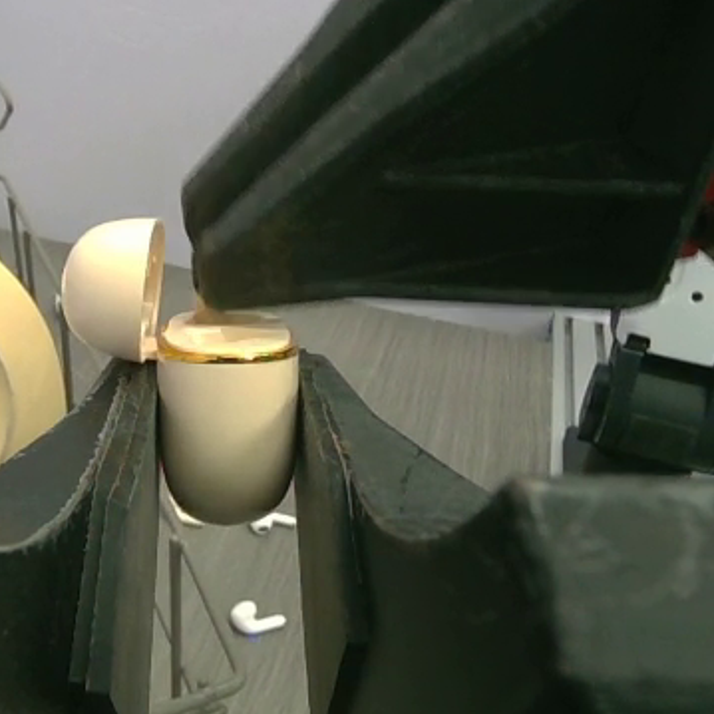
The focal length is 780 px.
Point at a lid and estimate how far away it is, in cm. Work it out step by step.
Location: (114, 269)
Opposite edges: (106, 352), (117, 222)
Apparent size = sqrt((117 - 106)^2 + (352 - 222)^2) = 130 px
True size: about 2.0 cm
Distance from the camera = focal length * true size / apparent size = 780 * 2.0 / 130 = 12.0 cm
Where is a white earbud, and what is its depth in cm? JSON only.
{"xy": [247, 621], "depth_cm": 44.1}
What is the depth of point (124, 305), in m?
0.11
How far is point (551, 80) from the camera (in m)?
0.12
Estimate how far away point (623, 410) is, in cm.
45.2
